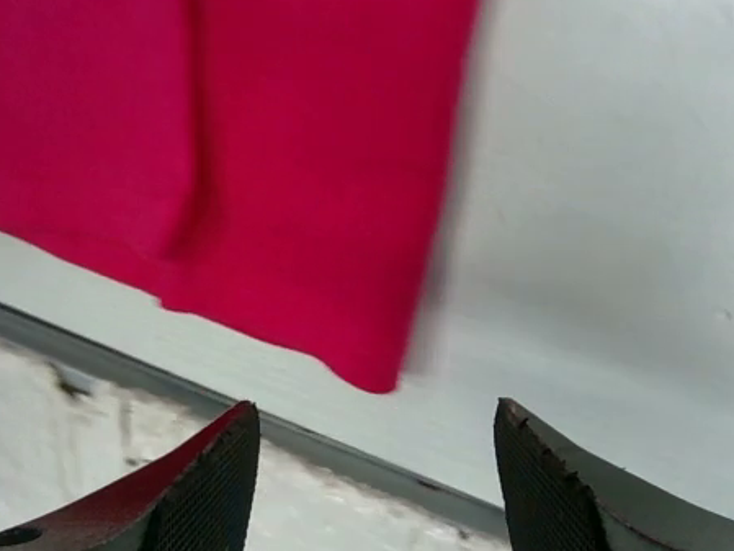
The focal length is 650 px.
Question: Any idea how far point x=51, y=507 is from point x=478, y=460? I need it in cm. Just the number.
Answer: 23.9

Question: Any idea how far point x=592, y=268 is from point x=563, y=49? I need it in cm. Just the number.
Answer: 6.2

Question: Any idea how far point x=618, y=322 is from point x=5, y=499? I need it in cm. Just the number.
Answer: 33.6

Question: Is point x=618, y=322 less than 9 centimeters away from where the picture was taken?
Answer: no

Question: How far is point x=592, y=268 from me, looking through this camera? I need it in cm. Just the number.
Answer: 19.0

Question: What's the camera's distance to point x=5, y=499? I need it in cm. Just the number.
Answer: 34.9

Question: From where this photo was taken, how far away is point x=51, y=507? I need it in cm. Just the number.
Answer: 33.3

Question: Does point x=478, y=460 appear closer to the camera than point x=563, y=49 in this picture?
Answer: no

